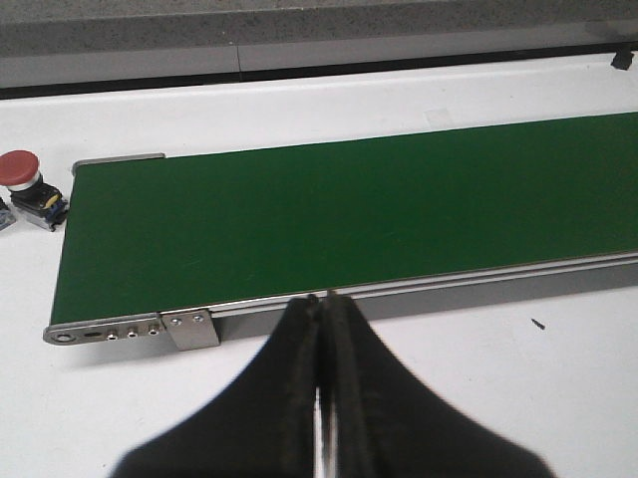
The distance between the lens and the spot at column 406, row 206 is 16.2in.
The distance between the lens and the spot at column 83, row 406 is 14.9in.
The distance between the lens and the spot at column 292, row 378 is 3.2in.
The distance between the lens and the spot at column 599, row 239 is 15.6in.
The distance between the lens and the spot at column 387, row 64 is 24.3in.
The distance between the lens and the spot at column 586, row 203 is 16.4in.
